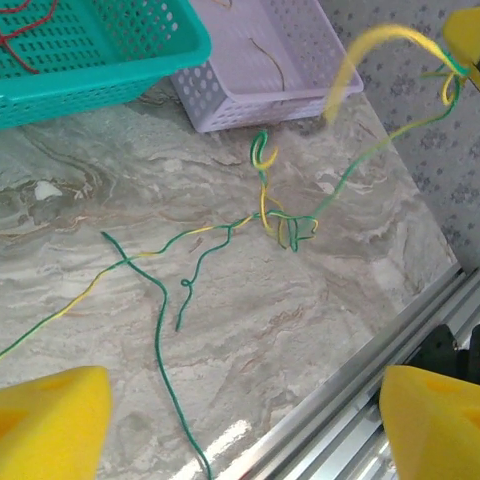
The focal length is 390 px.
Prompt: Looking at this frame, how far are the fingertips from the teal basket at (100, 52) in cm?
Response: About 43.3 centimetres

